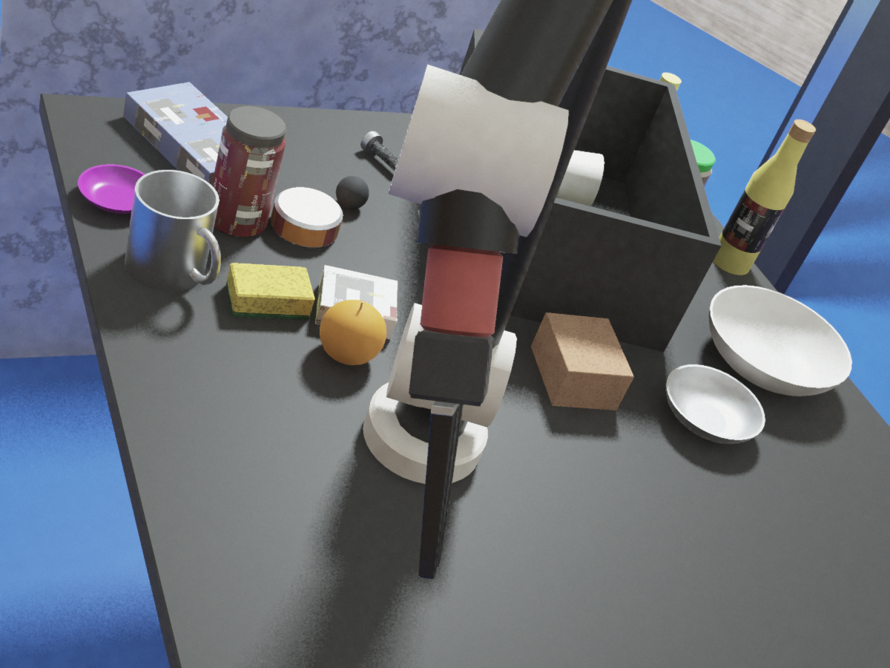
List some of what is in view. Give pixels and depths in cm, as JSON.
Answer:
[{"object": "jar", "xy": [248, 170], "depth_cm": 133.0}, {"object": "bowl", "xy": [777, 341], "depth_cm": 154.7}]

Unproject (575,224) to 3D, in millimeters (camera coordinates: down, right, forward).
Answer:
(-126, 151, 1348)

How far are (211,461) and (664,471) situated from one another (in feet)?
1.645

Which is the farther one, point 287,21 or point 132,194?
point 287,21

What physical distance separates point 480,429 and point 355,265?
31.4 centimetres

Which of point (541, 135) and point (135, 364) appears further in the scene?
point (135, 364)

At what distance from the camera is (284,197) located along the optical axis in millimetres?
1425

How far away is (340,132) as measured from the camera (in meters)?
1.646

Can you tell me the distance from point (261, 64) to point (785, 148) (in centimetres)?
89.2

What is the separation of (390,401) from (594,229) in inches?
13.12

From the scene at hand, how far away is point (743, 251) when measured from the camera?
64.40 inches

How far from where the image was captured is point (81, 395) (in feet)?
7.172

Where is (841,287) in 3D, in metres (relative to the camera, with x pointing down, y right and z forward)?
(-0.131, 1.122, 3.306)

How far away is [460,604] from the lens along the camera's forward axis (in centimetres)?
107.7

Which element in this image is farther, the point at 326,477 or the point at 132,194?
the point at 132,194

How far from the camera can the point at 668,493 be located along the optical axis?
50.08 inches

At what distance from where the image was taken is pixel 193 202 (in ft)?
4.298

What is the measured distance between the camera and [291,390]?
1.226 m
